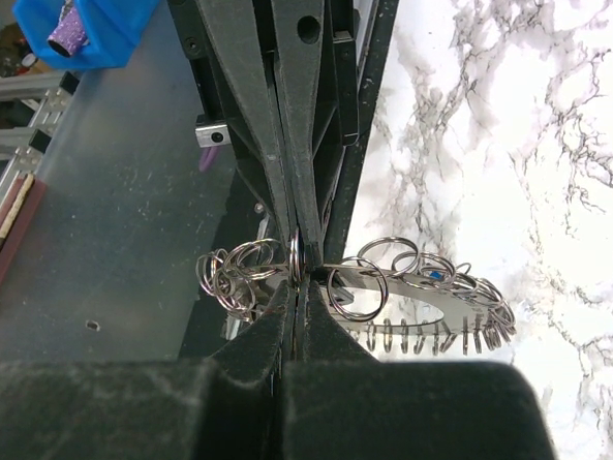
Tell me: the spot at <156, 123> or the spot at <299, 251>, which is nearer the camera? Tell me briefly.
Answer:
The spot at <299, 251> is nearer the lens.
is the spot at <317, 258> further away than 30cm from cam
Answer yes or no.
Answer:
no
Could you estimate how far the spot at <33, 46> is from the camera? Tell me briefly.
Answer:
Its depth is about 66.1cm.
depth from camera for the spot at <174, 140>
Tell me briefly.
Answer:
The spot at <174, 140> sits about 55.5cm away.
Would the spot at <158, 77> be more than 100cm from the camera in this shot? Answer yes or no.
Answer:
no
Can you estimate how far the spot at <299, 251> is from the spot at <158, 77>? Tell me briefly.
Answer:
Approximately 58.7cm.
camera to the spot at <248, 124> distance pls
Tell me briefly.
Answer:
Somewhere near 14.1cm.
